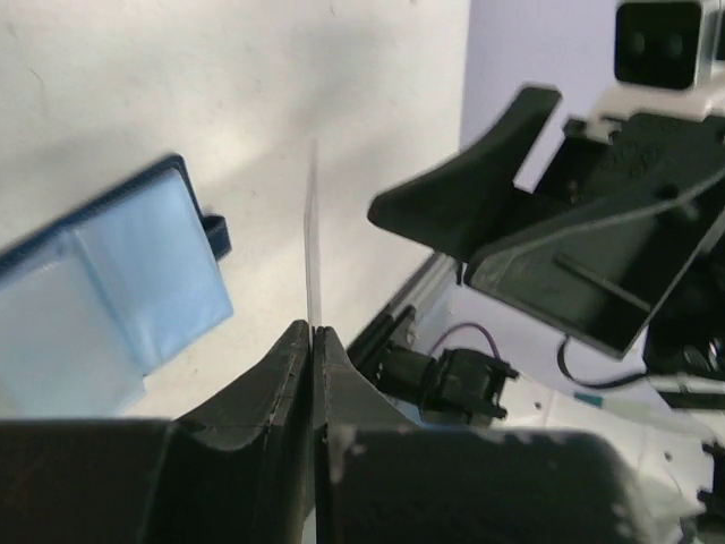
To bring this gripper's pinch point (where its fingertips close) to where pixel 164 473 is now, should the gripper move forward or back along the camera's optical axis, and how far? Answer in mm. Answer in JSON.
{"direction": "back", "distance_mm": 118}

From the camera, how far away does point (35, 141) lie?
0.19 metres

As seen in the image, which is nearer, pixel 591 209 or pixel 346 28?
pixel 591 209

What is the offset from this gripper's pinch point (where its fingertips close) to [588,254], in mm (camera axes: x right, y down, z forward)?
(100, -25, 43)

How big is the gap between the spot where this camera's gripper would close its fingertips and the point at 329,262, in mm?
294

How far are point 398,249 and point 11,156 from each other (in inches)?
17.25

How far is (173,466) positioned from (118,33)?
241 millimetres

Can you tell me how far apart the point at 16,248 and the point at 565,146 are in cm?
26.8

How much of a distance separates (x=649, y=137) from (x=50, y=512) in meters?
0.26

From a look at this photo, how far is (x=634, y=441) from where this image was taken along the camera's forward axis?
0.48 meters

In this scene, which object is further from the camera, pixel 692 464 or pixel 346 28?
pixel 692 464

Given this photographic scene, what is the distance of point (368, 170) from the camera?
18.45 inches

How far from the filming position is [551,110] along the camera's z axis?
25.4cm

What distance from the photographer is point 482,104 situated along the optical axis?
693 mm

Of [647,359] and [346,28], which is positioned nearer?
[647,359]

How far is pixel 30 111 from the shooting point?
188 mm

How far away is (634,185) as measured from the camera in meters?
0.19

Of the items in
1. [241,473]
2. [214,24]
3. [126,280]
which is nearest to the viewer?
[241,473]

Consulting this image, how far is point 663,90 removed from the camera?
0.24 meters

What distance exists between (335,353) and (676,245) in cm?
15.3

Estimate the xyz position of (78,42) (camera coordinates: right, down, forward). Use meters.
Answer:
(-0.121, -0.097, 0.200)

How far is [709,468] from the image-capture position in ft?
1.52

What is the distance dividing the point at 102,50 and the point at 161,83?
34 mm

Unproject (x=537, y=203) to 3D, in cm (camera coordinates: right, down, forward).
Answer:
(8.7, -3.4, 25.1)

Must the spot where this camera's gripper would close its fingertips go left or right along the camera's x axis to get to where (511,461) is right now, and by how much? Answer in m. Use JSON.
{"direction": "right", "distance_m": 0.024}

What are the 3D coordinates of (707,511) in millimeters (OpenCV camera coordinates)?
(302, 211, 444)

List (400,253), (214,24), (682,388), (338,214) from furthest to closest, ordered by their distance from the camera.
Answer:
(400,253) > (338,214) > (682,388) > (214,24)
